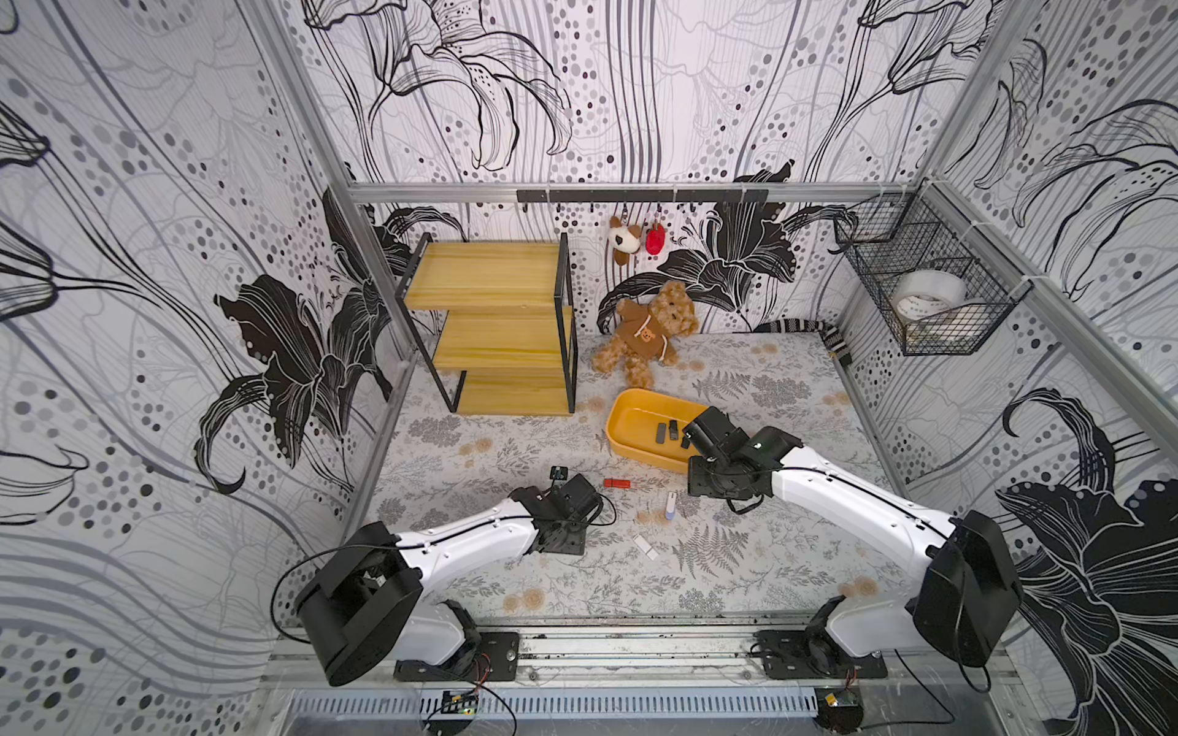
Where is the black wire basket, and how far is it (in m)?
(940, 278), 0.726 m
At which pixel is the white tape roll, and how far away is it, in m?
(916, 295), 0.794 m
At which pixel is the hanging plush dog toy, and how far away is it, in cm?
(626, 240), 96.3 cm
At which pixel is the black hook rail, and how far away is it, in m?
(522, 195), 0.921 m
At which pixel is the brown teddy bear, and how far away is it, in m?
(648, 333), 1.122 m
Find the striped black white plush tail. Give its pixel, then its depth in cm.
(827, 331), 123.4 cm
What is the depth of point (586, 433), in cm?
104.4
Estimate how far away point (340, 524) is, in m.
0.959
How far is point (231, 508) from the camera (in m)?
0.684
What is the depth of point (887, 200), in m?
0.936
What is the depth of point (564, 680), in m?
0.735
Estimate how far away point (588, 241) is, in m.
1.056
